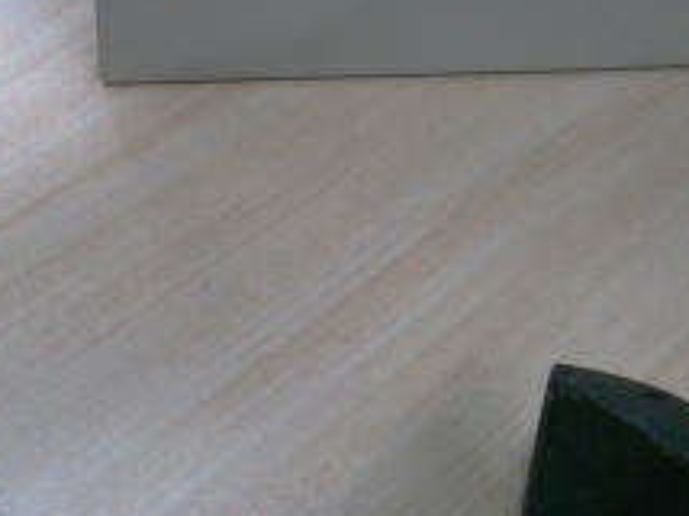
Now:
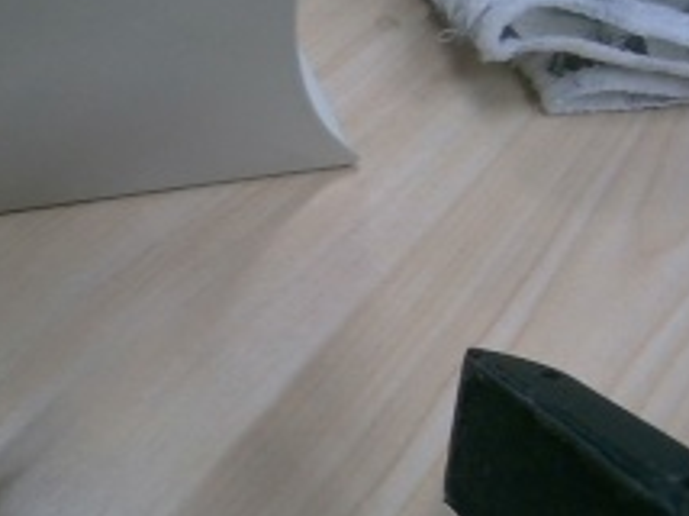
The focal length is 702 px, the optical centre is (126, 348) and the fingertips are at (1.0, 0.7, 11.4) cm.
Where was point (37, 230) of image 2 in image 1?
[444, 98]
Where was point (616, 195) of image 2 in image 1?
out of view
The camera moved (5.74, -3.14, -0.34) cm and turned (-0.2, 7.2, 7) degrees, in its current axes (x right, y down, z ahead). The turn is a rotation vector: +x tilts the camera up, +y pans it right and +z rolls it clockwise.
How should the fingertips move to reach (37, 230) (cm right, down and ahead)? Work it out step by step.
In image 1: (444, 98)
Lens distortion: small
Corrected for the turn = (444, 98) rotated by (0.2, -7.2, -7) degrees = (313, 76)
Shift in x = 313 - 37 = 276 px
Pixels from centre = 313 - 126 = 187 px
Depth = (focal length · move right - pixels from centre · move ahead) / shift = (702 · 5.74 - 187 · (-0.34)) / 276 = (4029.48 - (-63.58)) / 276 = 4093.06 / 276 = 14.8 cm
Right of the camera = (x - centre x) · depth / focal length = (37 - 126) · 14.8 / 702 = -1.9 cm
Down from the camera = (y - centre y) · depth / focal length = (230 - 348) · 14.8 / 702 = -2.5 cm
Offset = (right, down, depth) - fingertips = (-1.9, -2.5, 14.8) - (1.0, 0.7, 11.4) = (-2.9, -3.2, 3.4) cm
Between the fingers? no
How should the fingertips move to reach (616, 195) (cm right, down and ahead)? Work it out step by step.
In image 1: out of view, so can't triangulate
Depth by eye ≈ 15.6 cm
Right of the camera = (x - centre x) · depth / focal length = (616 - 126) · 15.6 / 702 = 10.9 cm
Down from the camera = (y - centre y) · depth / focal length = (195 - 348) · 15.6 / 702 = -3.4 cm
Offset = (right, down, depth) - fingertips = (10.9, -3.4, 15.6) - (1.0, 0.7, 11.4) = (9.9, -4.1, 4.2) cm
Between the fingers? no
